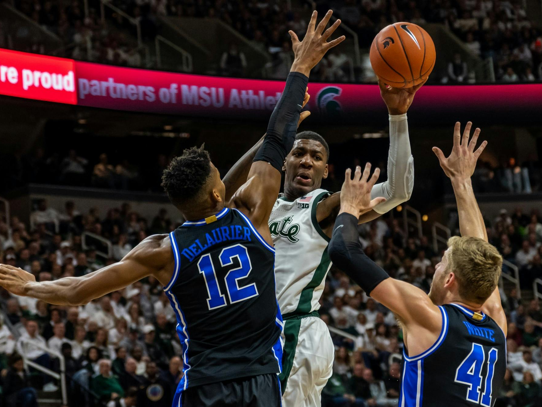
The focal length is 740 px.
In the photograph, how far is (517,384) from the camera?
1214 cm

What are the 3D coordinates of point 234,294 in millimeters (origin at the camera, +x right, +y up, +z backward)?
(-184, -463, -3735)

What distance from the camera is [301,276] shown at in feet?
16.2

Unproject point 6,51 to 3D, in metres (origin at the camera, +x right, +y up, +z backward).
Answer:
(-5.46, 3.14, -15.16)

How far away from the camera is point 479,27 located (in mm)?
21842

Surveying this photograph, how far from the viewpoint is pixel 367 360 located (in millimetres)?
12211

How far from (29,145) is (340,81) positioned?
26.9ft

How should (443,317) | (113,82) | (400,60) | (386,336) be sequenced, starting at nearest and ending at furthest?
(443,317)
(400,60)
(386,336)
(113,82)

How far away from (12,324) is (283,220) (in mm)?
7315

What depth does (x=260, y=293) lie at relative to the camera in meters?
3.80

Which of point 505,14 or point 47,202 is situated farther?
point 505,14

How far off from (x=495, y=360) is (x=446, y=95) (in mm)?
16317

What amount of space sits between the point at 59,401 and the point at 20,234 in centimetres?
431

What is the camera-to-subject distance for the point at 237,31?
20293 millimetres

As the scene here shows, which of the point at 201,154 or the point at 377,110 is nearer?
the point at 201,154

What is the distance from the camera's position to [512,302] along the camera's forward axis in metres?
15.8

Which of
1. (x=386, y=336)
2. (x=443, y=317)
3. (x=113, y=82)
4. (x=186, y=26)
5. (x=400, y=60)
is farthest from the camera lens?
(x=186, y=26)

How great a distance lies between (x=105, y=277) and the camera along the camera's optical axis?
3.66 metres

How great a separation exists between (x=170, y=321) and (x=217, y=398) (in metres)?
8.91

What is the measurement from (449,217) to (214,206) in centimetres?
1761

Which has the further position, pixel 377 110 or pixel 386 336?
pixel 377 110

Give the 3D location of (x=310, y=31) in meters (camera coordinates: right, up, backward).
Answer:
(0.24, 1.04, -4.45)

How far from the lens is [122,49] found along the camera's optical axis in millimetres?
17296
